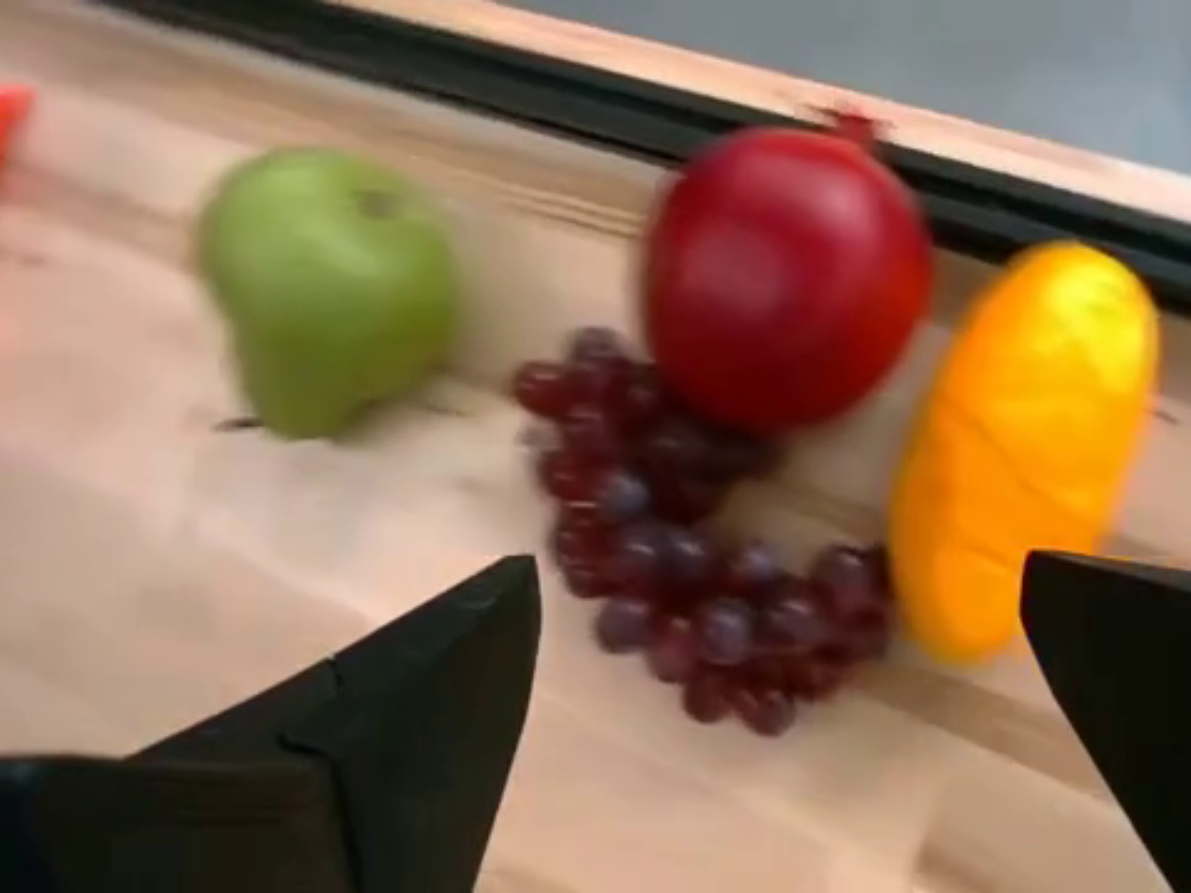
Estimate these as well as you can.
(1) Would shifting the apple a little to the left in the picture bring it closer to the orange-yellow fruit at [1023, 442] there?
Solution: no
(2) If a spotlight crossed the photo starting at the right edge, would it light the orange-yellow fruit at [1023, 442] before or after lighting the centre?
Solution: before
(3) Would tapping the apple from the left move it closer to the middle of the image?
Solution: no
